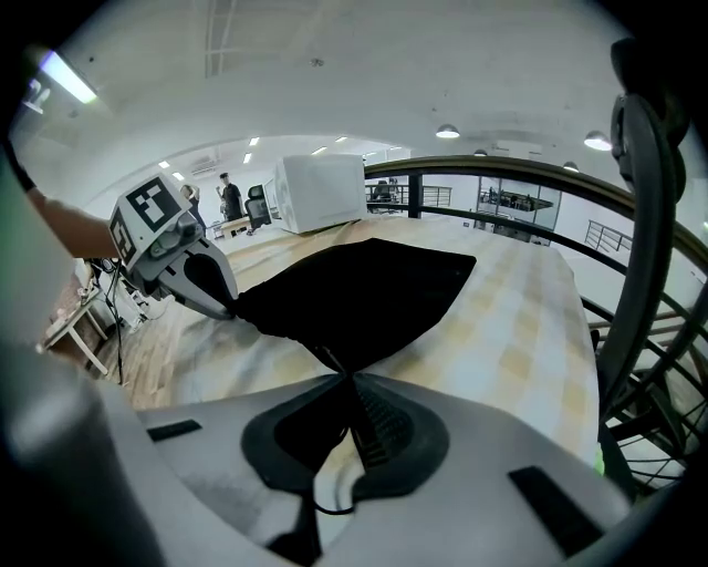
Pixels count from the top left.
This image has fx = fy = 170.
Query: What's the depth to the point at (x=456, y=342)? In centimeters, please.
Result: 13.6 cm
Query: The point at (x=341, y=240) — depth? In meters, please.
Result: 0.431 m
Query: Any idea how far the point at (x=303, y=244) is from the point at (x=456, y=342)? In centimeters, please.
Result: 42.7 cm
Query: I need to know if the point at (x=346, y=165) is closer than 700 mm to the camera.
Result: yes
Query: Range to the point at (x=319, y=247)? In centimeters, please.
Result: 40.6 cm
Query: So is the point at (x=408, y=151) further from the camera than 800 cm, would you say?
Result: no
